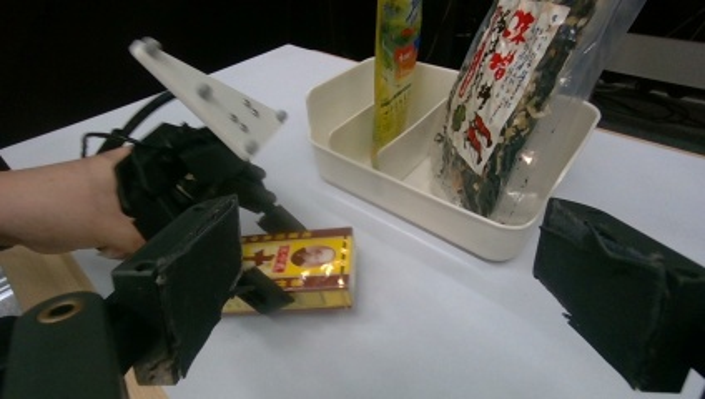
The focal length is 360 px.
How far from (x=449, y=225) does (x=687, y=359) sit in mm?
233

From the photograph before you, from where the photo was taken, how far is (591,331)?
0.245ft

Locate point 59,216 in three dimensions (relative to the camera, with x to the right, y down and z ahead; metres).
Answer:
(-0.183, 0.011, 0.224)

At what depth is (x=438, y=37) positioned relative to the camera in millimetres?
1516

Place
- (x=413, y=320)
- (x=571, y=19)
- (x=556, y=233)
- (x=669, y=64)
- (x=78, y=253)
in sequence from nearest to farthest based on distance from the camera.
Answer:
(x=556, y=233)
(x=571, y=19)
(x=413, y=320)
(x=78, y=253)
(x=669, y=64)

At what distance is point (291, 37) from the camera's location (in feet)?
5.03

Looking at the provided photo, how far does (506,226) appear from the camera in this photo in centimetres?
25.8

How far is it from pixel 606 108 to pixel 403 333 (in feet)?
6.25

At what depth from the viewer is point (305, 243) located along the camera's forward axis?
270mm

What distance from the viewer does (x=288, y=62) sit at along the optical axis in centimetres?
65.4

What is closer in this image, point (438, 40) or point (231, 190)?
point (231, 190)

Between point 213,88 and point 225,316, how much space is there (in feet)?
0.55

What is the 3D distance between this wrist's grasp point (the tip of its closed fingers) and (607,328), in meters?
0.06

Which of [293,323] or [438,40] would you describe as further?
[438,40]

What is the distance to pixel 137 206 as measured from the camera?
197 millimetres

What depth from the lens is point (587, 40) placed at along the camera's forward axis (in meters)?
0.20

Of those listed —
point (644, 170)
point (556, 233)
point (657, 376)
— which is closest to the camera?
point (657, 376)

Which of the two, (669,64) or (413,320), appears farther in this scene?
(669,64)

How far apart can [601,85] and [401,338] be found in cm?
213.4

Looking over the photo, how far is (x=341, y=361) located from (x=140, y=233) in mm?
149

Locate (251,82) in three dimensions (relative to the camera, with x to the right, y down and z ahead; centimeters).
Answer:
(-16.5, -19.6, 59.8)

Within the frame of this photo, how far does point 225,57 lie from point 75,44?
469 millimetres

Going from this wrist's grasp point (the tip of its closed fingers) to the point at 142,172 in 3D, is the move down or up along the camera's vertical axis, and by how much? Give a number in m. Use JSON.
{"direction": "up", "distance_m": 0.024}

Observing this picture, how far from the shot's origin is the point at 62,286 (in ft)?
1.02

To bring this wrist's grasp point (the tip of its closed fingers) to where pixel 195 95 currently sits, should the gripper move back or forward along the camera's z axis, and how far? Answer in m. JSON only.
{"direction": "forward", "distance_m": 0.079}

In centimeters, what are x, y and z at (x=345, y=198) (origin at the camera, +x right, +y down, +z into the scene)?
(-0.6, -0.1, 36.6)

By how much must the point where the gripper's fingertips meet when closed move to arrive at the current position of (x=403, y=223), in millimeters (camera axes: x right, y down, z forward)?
(39, 13, 222)
